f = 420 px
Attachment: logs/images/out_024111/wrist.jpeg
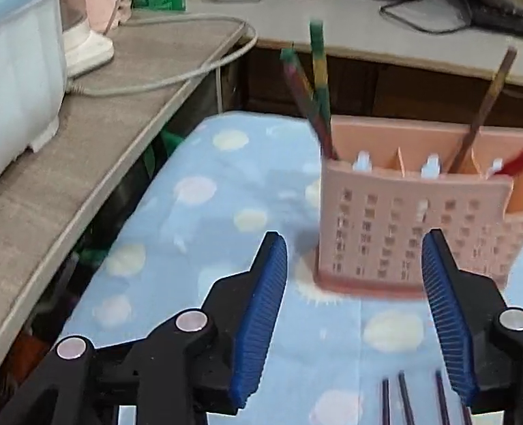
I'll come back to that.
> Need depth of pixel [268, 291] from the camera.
106 millimetres.
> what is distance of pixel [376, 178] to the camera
273 millimetres.
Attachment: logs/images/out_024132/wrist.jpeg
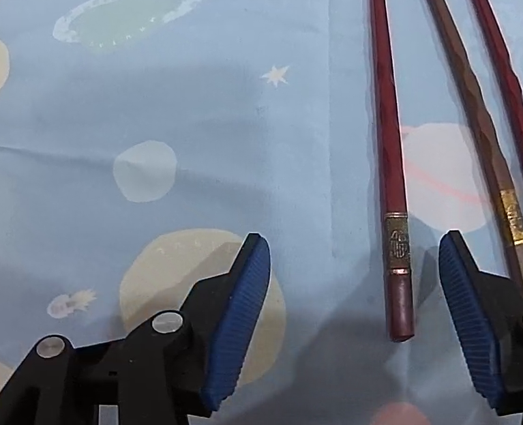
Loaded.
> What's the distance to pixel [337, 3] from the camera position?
161 millimetres.
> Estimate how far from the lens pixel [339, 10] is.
160 millimetres.
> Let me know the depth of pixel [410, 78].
147 millimetres.
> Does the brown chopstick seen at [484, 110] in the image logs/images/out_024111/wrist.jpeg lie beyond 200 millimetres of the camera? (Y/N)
Y.
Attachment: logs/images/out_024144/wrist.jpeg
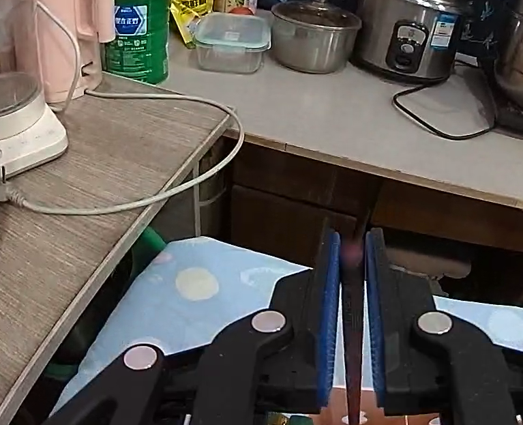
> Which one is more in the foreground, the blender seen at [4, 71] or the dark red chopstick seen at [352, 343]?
The dark red chopstick.
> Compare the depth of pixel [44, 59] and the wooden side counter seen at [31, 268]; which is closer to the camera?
The wooden side counter seen at [31, 268].
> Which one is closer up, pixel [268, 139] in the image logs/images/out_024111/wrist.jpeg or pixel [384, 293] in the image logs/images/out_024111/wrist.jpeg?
Pixel [384, 293] in the image logs/images/out_024111/wrist.jpeg.
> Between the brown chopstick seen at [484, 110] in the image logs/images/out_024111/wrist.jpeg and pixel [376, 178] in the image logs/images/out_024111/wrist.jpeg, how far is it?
111 millimetres.
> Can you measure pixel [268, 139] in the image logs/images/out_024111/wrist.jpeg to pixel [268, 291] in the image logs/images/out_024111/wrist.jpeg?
456 millimetres.
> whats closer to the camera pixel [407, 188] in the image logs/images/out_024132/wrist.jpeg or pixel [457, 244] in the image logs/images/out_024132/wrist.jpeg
Pixel [457, 244] in the image logs/images/out_024132/wrist.jpeg.
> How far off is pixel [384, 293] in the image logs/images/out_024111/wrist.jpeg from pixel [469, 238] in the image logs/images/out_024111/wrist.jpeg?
95 millimetres.
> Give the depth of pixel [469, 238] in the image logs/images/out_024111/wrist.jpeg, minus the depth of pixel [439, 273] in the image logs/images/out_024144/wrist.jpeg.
-820 millimetres.
